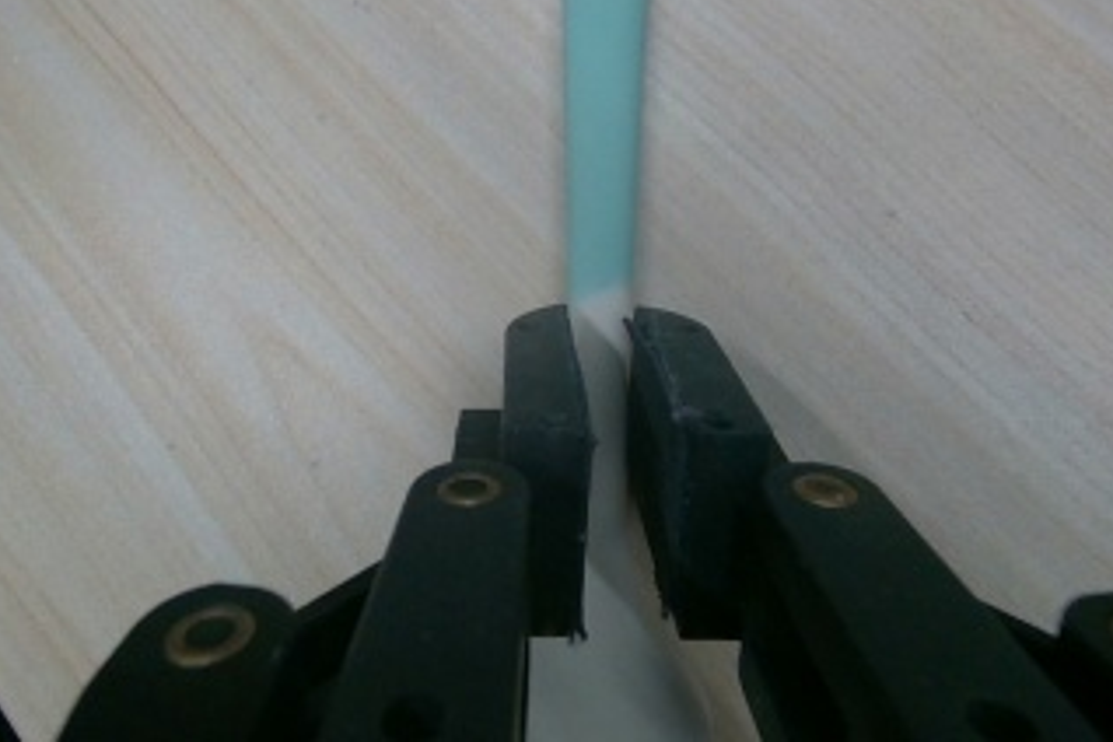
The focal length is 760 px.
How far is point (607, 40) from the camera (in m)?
0.12
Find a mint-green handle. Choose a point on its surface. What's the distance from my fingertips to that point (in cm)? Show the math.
Where the fingertips would meet: pixel (594, 365), depth ≈ 11.2 cm
Mint-green handle: pixel (610, 78), depth ≈ 12.1 cm
Ahead = object depth - fingertip depth = 12.1 - 11.2 = 0.9 cm
Right of the fingertips ≈ 0.3 cm
Down from the fingertips ≈ -4.5 cm
Total distance = sqrt(ahead^2 + right^2 + down^2) = sqrt(0.9^2 + 0.3^2 + (-4.5)^2) = 4.6 cm
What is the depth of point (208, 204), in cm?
12.6
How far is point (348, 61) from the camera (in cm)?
12.9
